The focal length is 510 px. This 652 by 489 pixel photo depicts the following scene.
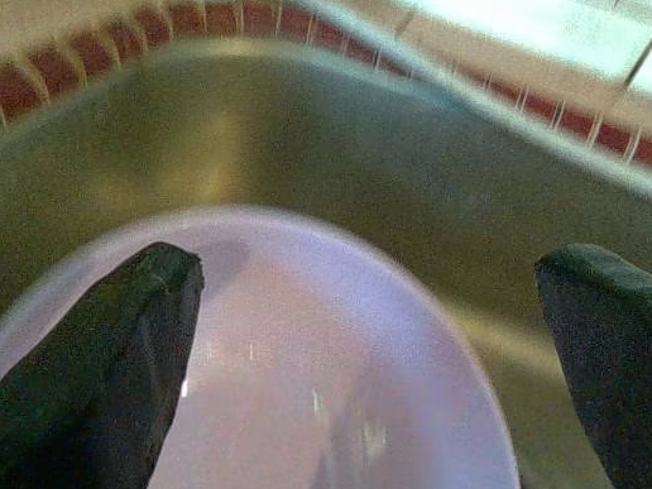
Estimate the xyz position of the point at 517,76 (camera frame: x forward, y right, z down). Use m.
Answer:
(0.259, 0.099, -0.087)

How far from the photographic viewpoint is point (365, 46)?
0.811 feet

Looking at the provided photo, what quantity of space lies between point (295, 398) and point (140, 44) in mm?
156

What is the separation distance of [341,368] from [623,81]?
24.9 cm

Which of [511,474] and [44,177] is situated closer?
[511,474]

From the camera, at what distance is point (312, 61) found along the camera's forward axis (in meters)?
0.247

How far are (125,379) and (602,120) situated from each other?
25.6 cm

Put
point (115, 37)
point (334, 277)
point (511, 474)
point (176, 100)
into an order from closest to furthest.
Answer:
point (511, 474), point (334, 277), point (115, 37), point (176, 100)

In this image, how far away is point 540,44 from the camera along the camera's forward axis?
294mm

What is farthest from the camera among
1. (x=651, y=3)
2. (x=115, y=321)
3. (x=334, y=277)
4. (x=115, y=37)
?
(x=651, y=3)

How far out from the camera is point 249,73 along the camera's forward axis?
0.244 metres

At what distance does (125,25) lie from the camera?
0.676 feet

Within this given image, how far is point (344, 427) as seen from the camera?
0.164 meters

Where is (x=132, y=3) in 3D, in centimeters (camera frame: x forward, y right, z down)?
(21.5, -8.3, -10.3)

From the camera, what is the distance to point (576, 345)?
0.286 ft

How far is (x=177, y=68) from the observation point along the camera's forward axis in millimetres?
226

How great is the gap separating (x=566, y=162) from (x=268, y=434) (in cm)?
18.0

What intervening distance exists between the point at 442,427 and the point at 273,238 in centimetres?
7.9

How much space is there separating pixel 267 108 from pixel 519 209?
0.138 meters

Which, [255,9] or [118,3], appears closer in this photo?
[118,3]

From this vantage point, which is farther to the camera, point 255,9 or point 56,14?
point 255,9

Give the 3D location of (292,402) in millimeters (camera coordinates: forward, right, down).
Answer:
(164, -11, 50)

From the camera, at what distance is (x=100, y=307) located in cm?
7.1
